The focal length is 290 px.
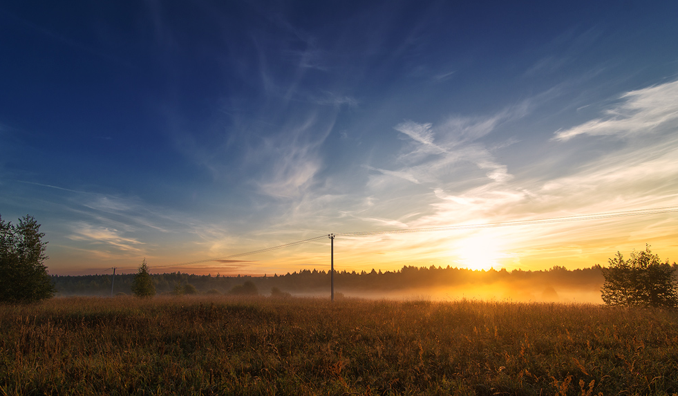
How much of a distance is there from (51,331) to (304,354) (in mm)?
7631

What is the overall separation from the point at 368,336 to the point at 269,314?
6.20 metres

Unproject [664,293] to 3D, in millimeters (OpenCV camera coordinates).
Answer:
(19262, 5713, 17346)

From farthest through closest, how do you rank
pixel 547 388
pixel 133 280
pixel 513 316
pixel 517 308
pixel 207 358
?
pixel 133 280 > pixel 517 308 > pixel 513 316 > pixel 207 358 > pixel 547 388

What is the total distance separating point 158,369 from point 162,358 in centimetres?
92

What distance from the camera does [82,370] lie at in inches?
230

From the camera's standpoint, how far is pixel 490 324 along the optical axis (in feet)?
32.8

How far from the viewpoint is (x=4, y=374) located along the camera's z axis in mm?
5660

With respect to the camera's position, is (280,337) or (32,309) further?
(32,309)

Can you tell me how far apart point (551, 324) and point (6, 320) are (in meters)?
19.8

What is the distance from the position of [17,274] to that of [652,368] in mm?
30096

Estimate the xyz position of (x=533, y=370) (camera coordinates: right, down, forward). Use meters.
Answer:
(3.93, 3.51, 5.93)

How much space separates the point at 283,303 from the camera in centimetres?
1955

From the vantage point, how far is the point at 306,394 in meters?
4.86

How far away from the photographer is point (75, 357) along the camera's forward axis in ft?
22.3

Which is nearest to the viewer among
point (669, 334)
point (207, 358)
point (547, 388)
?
point (547, 388)

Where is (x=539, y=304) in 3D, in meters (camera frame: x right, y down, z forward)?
(10.76, 5.78, 15.76)

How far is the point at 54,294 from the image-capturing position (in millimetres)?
20759

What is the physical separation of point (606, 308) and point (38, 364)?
2152 cm

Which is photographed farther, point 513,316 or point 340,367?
point 513,316

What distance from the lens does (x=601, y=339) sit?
7.65 meters

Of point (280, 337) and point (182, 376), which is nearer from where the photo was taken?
point (182, 376)

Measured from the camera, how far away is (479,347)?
7.72 m
